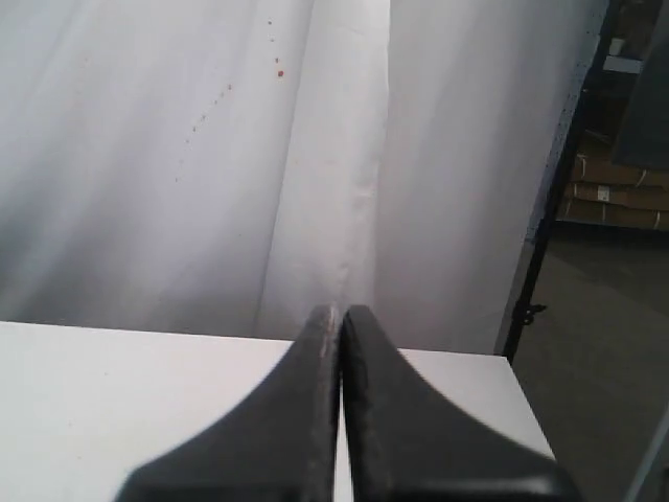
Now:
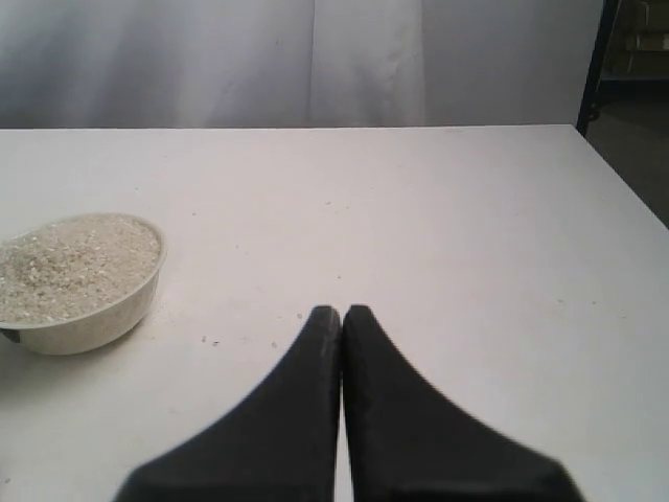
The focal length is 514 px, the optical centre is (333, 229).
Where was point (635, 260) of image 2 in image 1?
out of view
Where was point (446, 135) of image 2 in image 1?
hidden
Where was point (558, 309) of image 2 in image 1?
out of view
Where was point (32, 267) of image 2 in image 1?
out of view
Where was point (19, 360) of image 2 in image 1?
out of view
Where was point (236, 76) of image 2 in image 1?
[192, 270]
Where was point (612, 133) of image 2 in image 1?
[551, 274]
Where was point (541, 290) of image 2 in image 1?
out of view
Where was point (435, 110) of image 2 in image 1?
[382, 312]
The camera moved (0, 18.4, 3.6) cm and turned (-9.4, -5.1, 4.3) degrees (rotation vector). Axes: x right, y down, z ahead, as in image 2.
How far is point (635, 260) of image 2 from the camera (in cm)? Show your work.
In image 1: out of view, so can't triangulate
Depth by eye ≈ 44.7 cm
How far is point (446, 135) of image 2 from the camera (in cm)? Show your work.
In image 1: hidden, so can't triangulate
Depth by eye ≈ 67.6 cm
